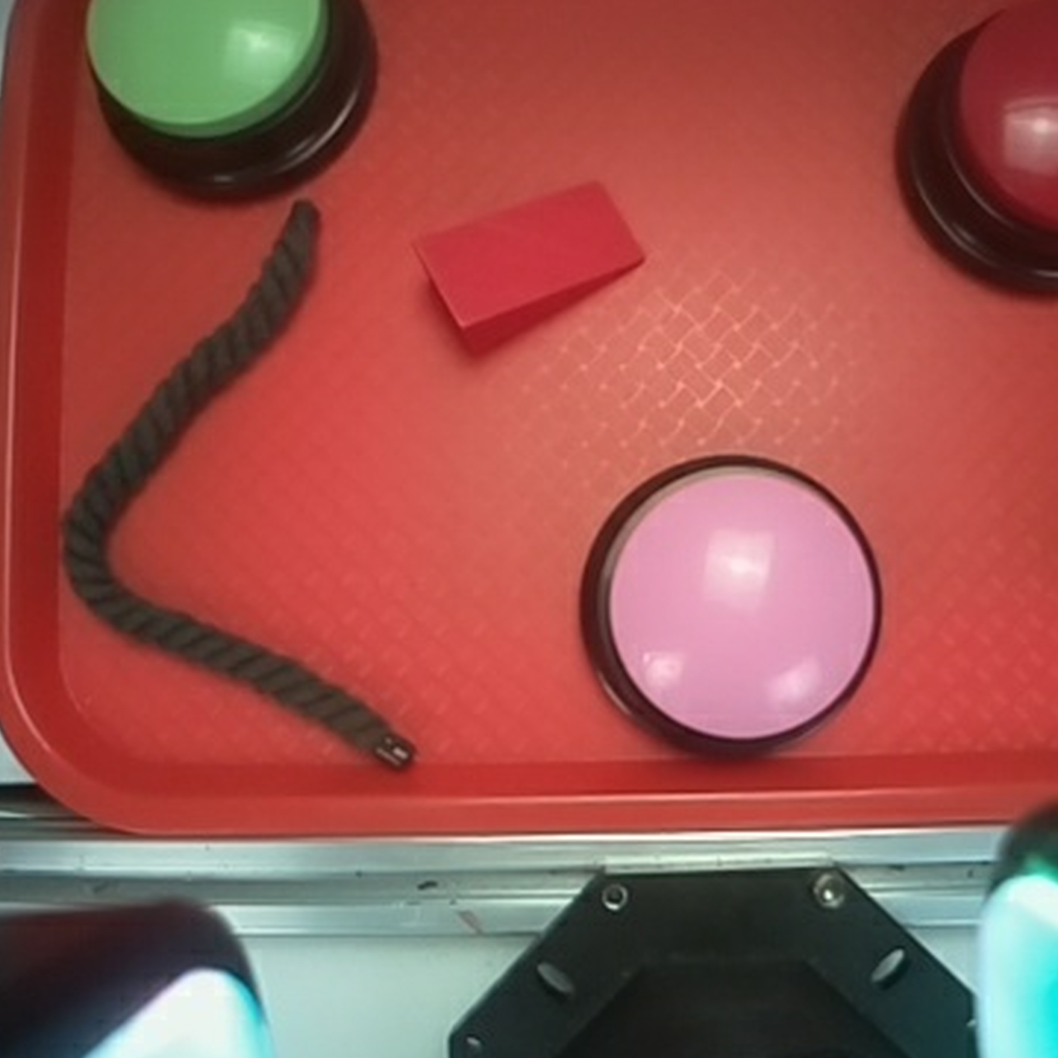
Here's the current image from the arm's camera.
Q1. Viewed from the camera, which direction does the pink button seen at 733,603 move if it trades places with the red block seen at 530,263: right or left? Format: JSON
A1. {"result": "left"}

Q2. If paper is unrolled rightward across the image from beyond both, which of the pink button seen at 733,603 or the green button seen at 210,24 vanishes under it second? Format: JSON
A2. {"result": "the pink button"}

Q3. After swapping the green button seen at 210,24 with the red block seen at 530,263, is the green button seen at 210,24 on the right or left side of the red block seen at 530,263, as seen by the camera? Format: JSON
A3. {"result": "right"}

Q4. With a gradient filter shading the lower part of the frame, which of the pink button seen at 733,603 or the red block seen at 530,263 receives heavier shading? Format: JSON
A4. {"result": "the pink button"}

